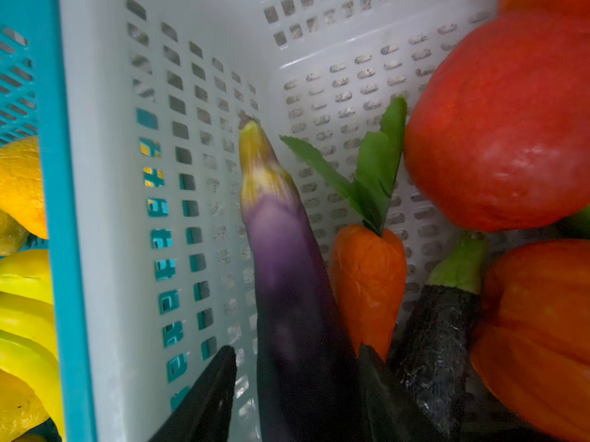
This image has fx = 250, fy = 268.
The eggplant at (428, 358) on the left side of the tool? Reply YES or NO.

NO

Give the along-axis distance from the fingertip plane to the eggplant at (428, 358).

Around 1.2 centimetres forward.

